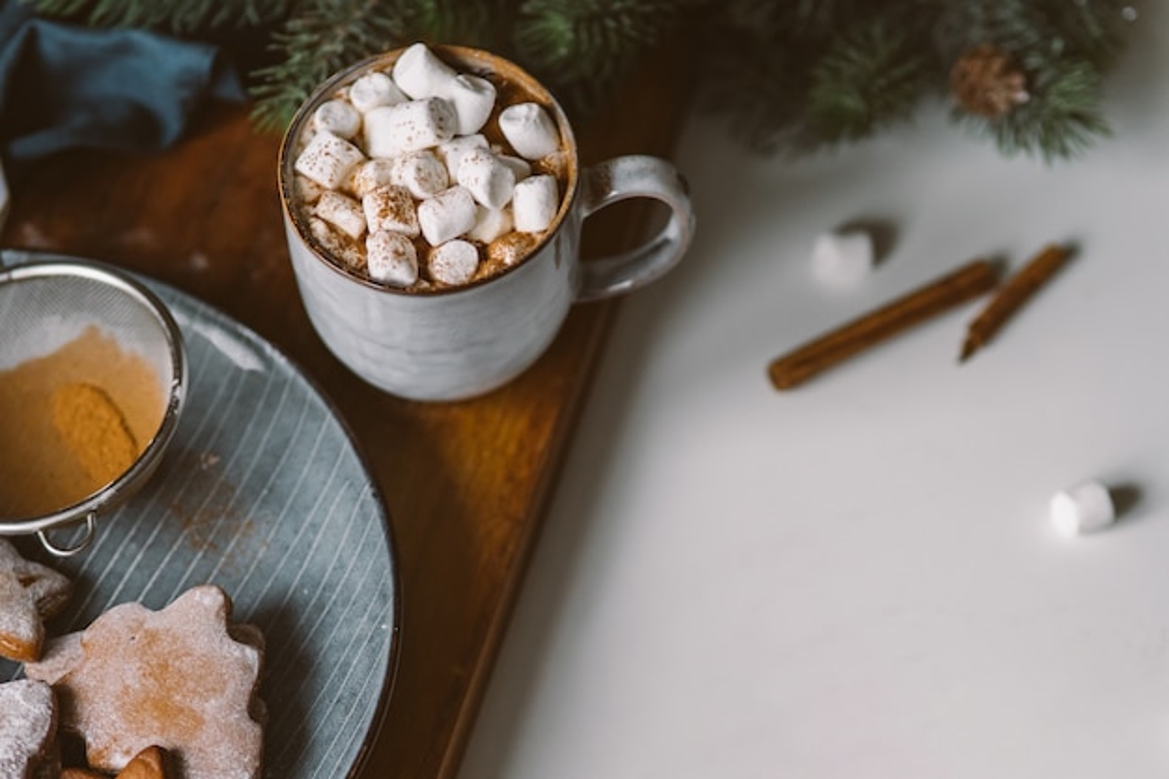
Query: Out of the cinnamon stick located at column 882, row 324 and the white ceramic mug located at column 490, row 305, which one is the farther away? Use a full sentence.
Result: Of the cinnamon stick located at column 882, row 324 and the white ceramic mug located at column 490, row 305, the one sitting further away is the cinnamon stick.
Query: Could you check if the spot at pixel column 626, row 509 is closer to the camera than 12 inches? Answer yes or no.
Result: No
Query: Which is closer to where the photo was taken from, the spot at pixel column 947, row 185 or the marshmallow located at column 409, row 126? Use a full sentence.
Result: For the spot at pixel column 947, row 185 versus the marshmallow located at column 409, row 126, closer to the camera is the marshmallow located at column 409, row 126.
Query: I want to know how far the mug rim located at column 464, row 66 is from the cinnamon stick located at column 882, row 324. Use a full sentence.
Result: Taking depth into account, the mug rim located at column 464, row 66 and the cinnamon stick located at column 882, row 324 are 6.6 inches apart.
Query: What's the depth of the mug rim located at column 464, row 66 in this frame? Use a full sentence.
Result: In this image, the depth of the mug rim located at column 464, row 66 is roughly 24.0 inches.
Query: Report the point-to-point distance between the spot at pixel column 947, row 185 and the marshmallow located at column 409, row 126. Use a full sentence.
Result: distance from the spot at pixel column 947, row 185 to the marshmallow located at column 409, row 126 is roughly 8.6 inches
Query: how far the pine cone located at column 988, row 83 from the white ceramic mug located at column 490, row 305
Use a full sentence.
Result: The white ceramic mug located at column 490, row 305 lies at a distance from the pine cone located at column 988, row 83 of about 7.7 inches.
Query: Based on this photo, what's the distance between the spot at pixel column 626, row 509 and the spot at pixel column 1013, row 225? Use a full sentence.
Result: Measured point to point, the spot at pixel column 626, row 509 and the spot at pixel column 1013, row 225 are 6.7 inches apart.
